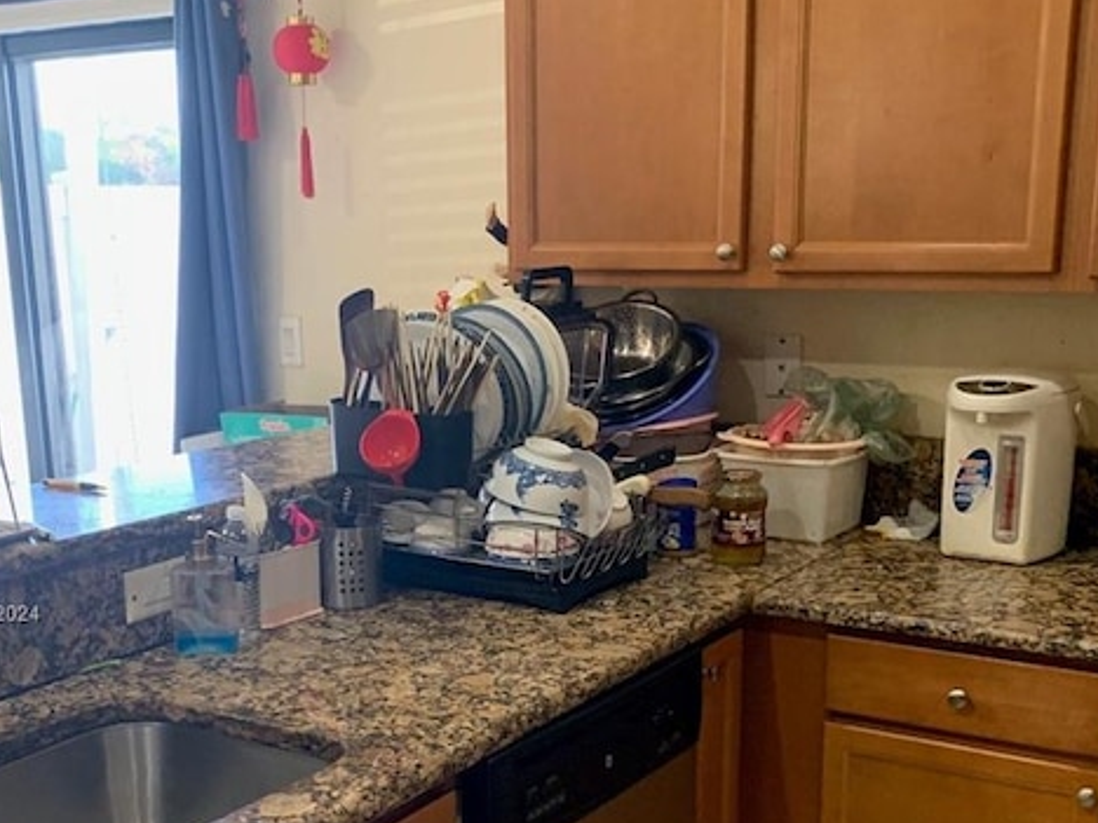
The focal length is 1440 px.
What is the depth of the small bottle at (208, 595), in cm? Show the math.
Edges: (206, 535), (213, 654)
Physical size ~ 17.5 cm
Size in pixels = sqrt((213 - 206)**2 + (654 - 535)**2) = 119 px
Depth = focal length * physical size / size in pixels = 1440 * 17.5 / 119 = 211.8 cm
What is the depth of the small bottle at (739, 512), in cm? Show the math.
Edges: (739, 470), (738, 564)
Physical size ~ 16.4 cm
Size in pixels = sqrt((739 - 738)**2 + (564 - 470)**2) = 94 px
Depth = focal length * physical size / size in pixels = 1440 * 16.4 / 94 = 251.2 cm
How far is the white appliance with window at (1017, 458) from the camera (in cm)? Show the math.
Edges: (1010, 374), (1012, 566)
Physical size ~ 32.4 cm
Size in pixels = sqrt((1012 - 1010)**2 + (566 - 374)**2) = 192 px
Depth = focal length * physical size / size in pixels = 1440 * 32.4 / 192 = 243.0 cm
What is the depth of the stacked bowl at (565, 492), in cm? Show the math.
Edges: (479, 502), (631, 502)
Physical size ~ 23.7 cm
Size in pixels = 631 - 479 = 152 px
Depth = focal length * physical size / size in pixels = 1440 * 23.7 / 152 = 224.5 cm
